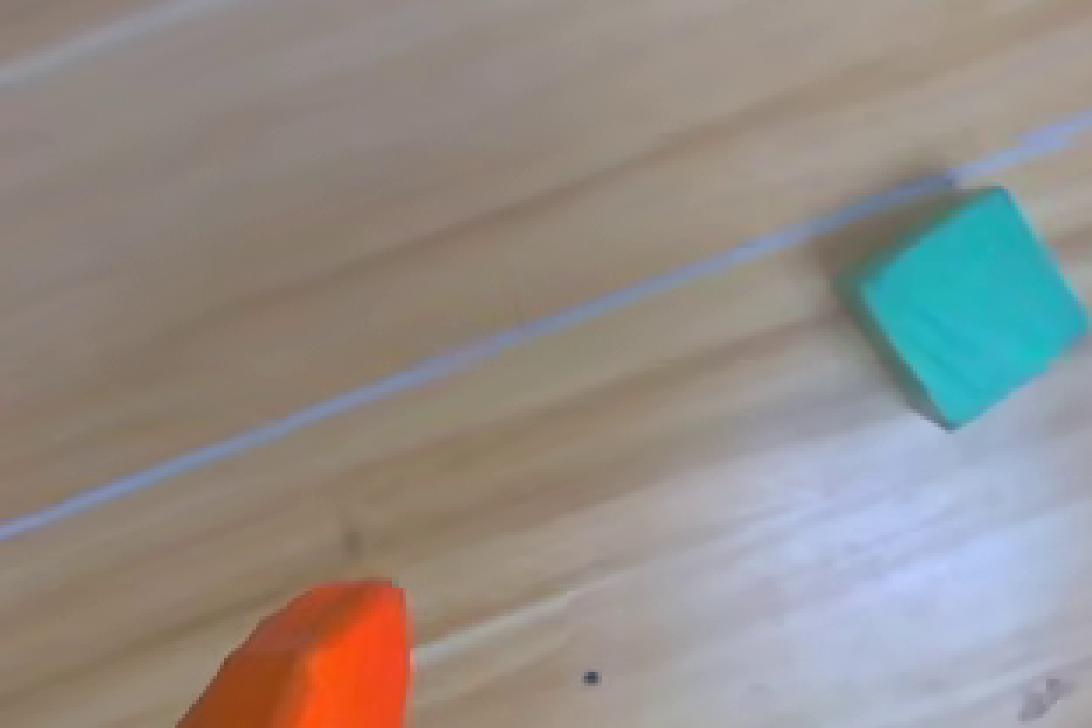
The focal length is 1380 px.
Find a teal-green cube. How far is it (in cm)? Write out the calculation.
Position in the image: (971, 306)
Edges: (890, 359), (1047, 254)
Apparent size = √((1047 - 890)² + (359 - 254)²) = 189 px
Actual size ≈ 4.2 cm
Distance from the camera = focal length × actual size / apparent size = 1380 × 4.2 / 189 = 30.7 cm
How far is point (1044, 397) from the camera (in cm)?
35.4
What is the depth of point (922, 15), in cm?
33.2
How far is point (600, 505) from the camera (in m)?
0.353
